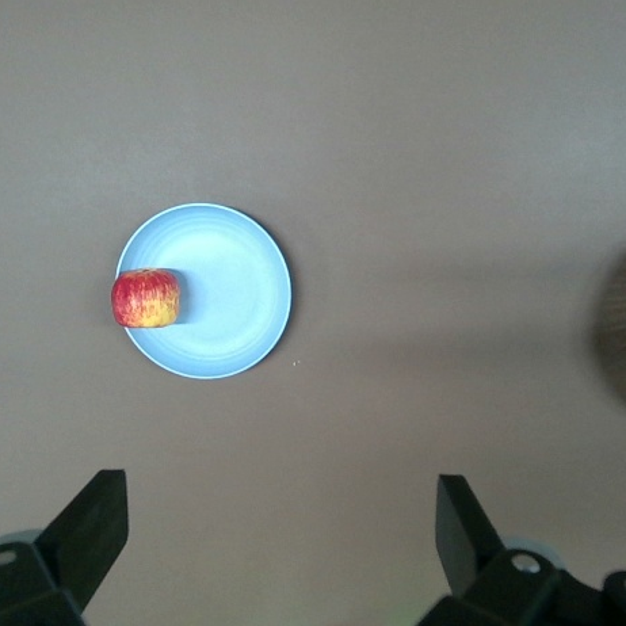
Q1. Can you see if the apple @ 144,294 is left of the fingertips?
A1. yes

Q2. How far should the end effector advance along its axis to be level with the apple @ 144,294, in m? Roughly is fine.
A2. 0.39

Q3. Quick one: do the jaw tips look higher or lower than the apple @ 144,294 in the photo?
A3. lower

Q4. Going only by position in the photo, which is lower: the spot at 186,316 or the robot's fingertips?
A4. the robot's fingertips

